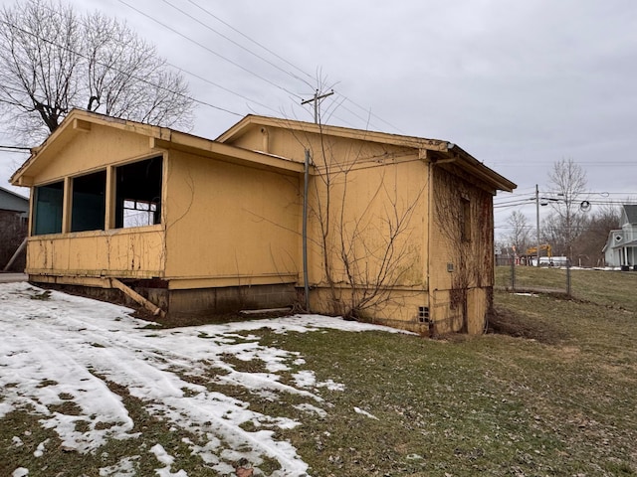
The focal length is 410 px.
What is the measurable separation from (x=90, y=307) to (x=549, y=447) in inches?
280

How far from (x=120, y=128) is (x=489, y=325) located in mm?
8997

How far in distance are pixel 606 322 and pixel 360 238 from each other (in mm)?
7756

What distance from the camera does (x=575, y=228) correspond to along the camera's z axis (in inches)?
1524

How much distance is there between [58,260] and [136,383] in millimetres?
7082

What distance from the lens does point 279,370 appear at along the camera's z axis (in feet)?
13.7

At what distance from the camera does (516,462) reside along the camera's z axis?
8.71 feet

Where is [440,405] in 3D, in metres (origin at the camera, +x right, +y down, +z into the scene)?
(1.07, 1.48, 3.58)

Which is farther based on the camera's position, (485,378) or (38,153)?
(38,153)

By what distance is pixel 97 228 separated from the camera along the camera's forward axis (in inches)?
408

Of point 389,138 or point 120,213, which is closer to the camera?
point 389,138

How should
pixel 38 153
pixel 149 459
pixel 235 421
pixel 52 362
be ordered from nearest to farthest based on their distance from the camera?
pixel 149 459 → pixel 235 421 → pixel 52 362 → pixel 38 153

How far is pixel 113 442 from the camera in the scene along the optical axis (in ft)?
8.02

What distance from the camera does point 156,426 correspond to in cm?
268

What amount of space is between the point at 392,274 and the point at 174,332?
12.8ft

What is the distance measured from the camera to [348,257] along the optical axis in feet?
26.7

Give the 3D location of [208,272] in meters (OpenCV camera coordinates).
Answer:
(-1.94, 0.61, 7.18)

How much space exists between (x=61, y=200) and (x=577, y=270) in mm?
28660

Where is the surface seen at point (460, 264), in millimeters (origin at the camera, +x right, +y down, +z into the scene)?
(2939, 547, 8430)

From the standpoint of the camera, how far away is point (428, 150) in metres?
6.99

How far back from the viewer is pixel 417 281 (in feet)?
23.7

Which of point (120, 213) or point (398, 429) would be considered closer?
point (398, 429)

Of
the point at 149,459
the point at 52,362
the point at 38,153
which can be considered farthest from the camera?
the point at 38,153
